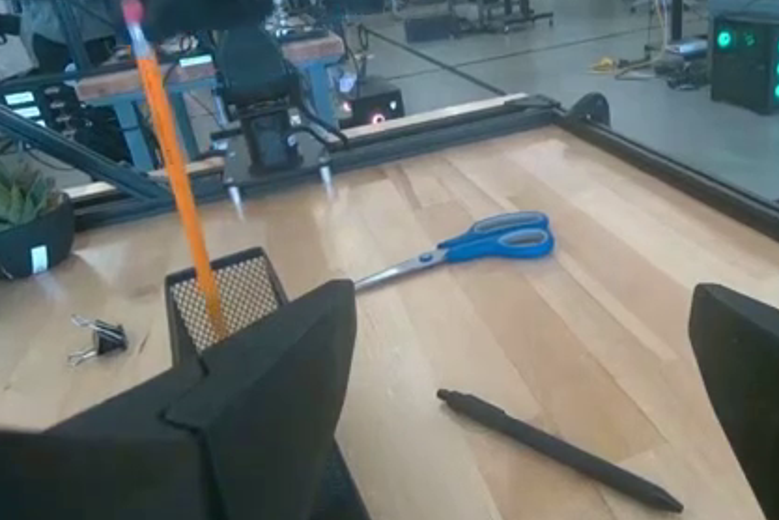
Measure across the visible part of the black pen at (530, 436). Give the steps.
True size ≈ 14.7 cm
Opposite edges: (438, 391), (681, 510)
Size in the image = √((681 − 438)² + (510 − 391)²) = 271 px
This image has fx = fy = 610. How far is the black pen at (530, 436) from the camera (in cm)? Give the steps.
Distance = focal length × true size / size in the image = 610 × 14.7 / 271 = 33.1 cm
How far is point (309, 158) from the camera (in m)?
0.760
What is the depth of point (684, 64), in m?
3.821
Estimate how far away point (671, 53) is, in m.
3.882
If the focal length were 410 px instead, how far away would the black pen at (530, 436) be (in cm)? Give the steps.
Distance = focal length × true size / size in the image = 410 × 14.7 / 271 = 22.2 cm
